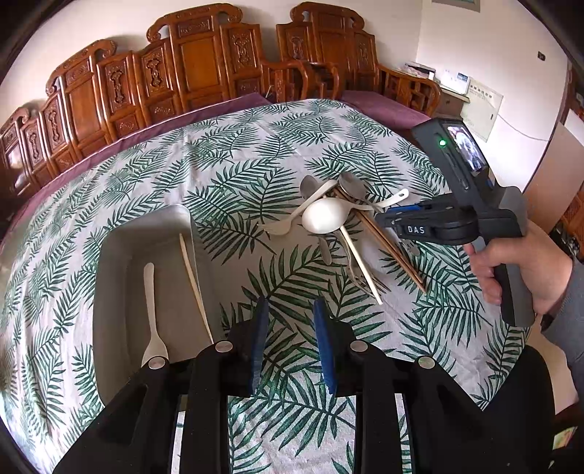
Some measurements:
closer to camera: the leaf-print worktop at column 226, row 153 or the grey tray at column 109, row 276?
Out of the leaf-print worktop at column 226, row 153 and the grey tray at column 109, row 276, closest to the camera is the grey tray.
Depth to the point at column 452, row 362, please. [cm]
The range from the camera to the point at column 452, row 362 is 17 cm.
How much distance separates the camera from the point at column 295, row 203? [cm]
The estimated depth of the point at column 295, row 203 from the camera is 30 cm.
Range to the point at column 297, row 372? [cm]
The distance from the camera to the point at column 297, row 372 is 17 cm.
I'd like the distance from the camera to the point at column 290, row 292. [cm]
From the viewpoint of this photo, the point at column 290, row 292 is 22 cm away.
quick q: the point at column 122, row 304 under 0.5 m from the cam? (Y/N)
Y.
